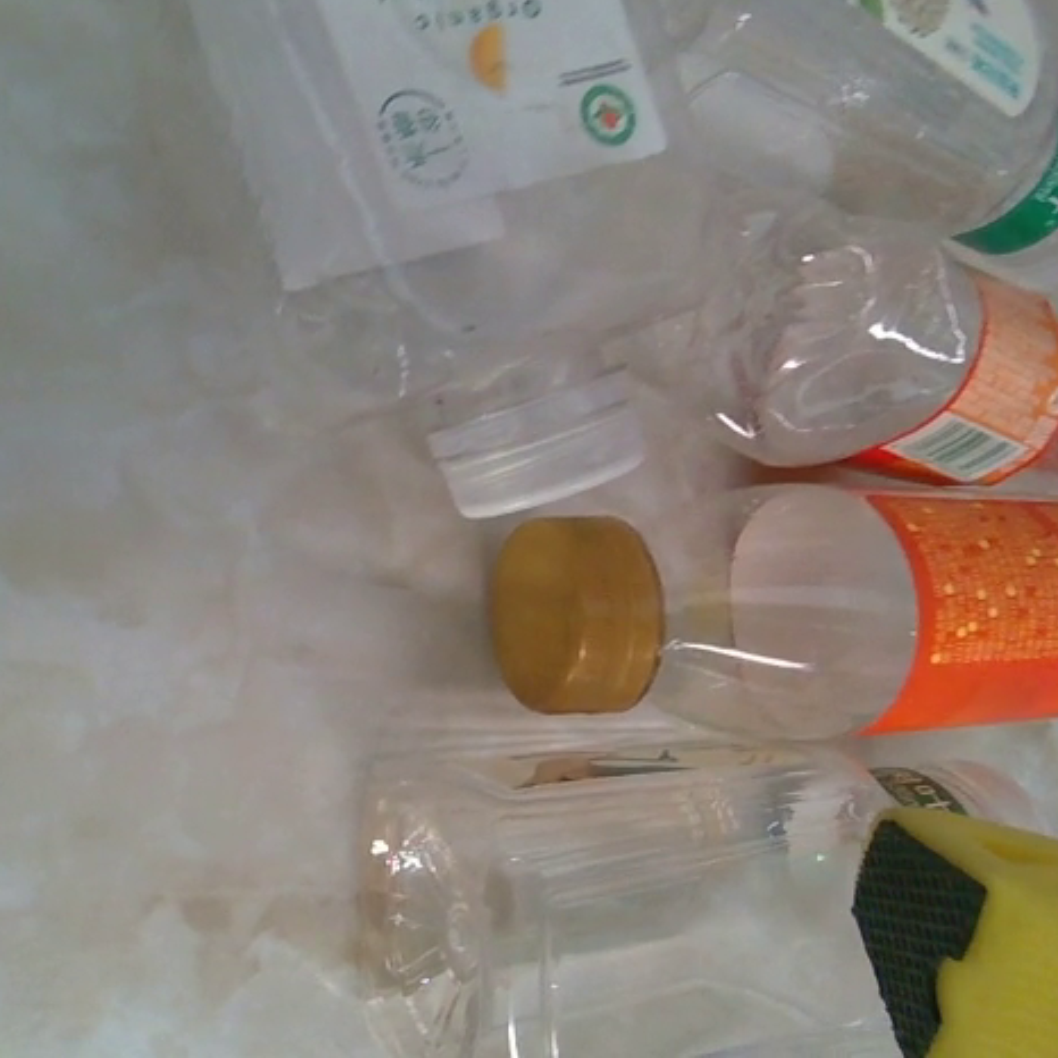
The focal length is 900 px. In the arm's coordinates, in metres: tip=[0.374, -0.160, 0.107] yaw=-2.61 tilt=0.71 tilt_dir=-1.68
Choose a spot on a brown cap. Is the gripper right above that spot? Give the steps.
Brown cap: pixel (580, 616)
Going straight down, the gripper lands at: (201, 733)
Error right in the picture ≈ 0.058 m
Error up in the picture ≈ 0.023 m
Picture right, in the arm's axes = (cos(yaw), sin(yaw)) = (cos(-2.61), sin(-2.61)) = (-0.862, -0.507)
Picture up, in the arm's axes = (-sin(yaw), cos(yaw)) = (0.507, -0.862)
Move = error right × picture right + error up × picture up = 0.058 × (-0.862, -0.507) + 0.023 × (0.507, -0.862) = (-0.038, -0.049) m
Goal = tip + move = (0.374, -0.160) + (-0.038, -0.049) = (0.336, -0.209) m
Length of the move = √((-0.038)² + (-0.049)²) = 0.062 m
Lined up (within 0.02 m)? 0.062 ≥ 0.02, so no
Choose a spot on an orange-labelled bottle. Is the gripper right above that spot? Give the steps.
Orange-labelled bottle: pixel (925, 616)
Going straight down, the gripper lands at: (201, 733)
Error right in the picture ≈ 0.130 m
Error up in the picture ≈ 0.023 m
Picture right, in the arm's axes = (cos(yaw), sin(yaw)) = (cos(-2.61), sin(-2.61)) = (-0.862, -0.507)
Picture up, in the arm's axes = (-sin(yaw), cos(yaw)) = (0.507, -0.862)
Move = error right × picture right + error up × picture up = 0.130 × (-0.862, -0.507) + 0.023 × (0.507, -0.862) = (-0.100, -0.086) m
Goal = tip + move = (0.374, -0.160) + (-0.100, -0.086) = (0.274, -0.246) m
Length of the move = √((-0.100)² + (-0.086)²) = 0.132 m
Lined up (within 0.02 m)? 0.132 ≥ 0.02, so no
